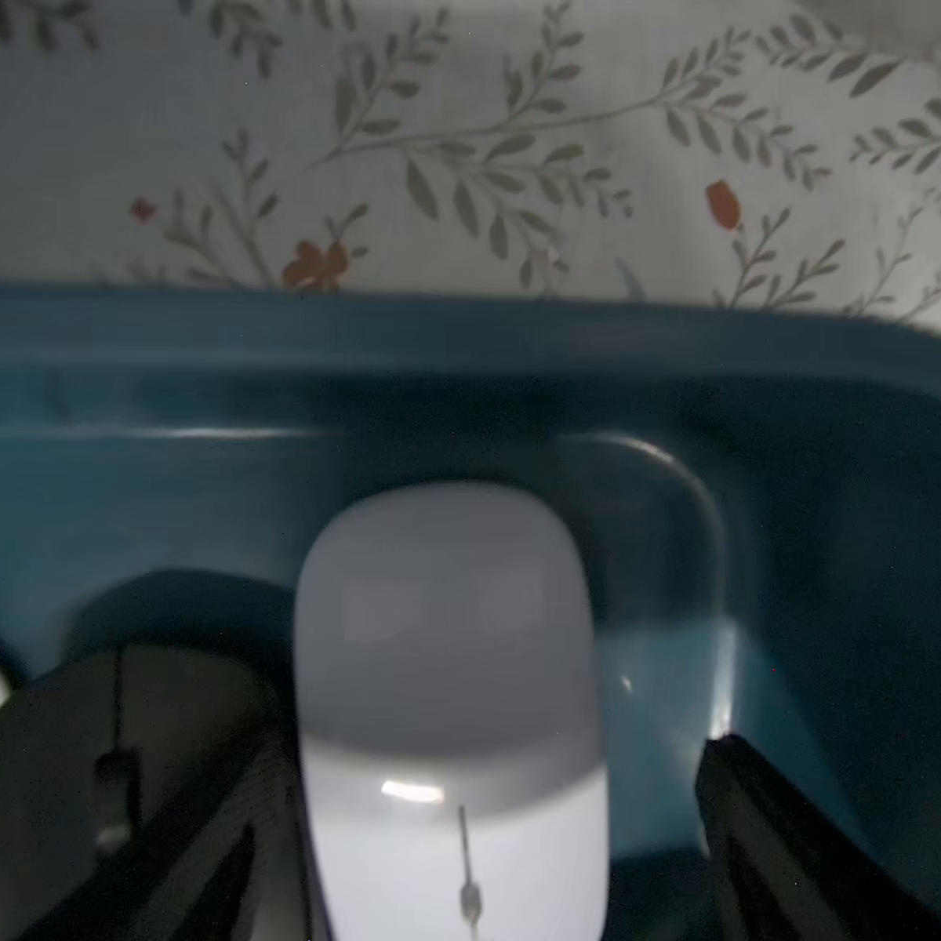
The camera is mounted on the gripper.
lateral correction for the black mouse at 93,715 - left by 3 in
